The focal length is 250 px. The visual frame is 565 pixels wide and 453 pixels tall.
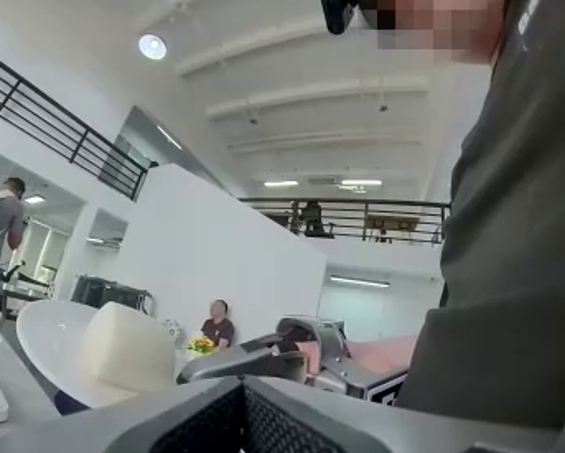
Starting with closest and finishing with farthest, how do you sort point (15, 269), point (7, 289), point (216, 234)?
point (7, 289) < point (216, 234) < point (15, 269)

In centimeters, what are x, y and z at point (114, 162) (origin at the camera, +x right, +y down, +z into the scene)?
(-321.0, -133.8, 413.0)

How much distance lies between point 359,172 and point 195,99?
474.3 centimetres

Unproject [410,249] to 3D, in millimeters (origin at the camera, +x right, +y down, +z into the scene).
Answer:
(2333, 381, 4374)

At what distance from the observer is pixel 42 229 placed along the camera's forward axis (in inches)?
190.55

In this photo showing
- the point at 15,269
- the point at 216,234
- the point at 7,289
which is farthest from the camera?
the point at 15,269

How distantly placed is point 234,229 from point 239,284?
0.765 metres

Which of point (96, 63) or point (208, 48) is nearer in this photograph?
point (96, 63)

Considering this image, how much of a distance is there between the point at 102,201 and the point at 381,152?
20.705 feet

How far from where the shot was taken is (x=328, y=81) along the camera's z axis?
16.235ft

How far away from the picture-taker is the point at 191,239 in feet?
11.555

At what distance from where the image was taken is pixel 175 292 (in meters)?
3.274

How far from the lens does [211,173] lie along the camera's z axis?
21.607 feet

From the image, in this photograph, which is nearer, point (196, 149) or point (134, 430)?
point (134, 430)

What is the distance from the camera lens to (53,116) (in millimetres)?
2911

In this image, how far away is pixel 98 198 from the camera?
12.207 feet

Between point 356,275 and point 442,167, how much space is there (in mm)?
3012

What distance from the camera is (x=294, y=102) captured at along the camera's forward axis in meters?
5.481

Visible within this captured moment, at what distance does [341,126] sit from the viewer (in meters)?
5.771

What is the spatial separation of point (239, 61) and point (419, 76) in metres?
3.597

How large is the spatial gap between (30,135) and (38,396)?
14.504ft

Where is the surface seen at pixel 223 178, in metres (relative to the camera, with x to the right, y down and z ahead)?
(-1.679, -1.404, 7.007)

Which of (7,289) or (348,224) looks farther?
(348,224)
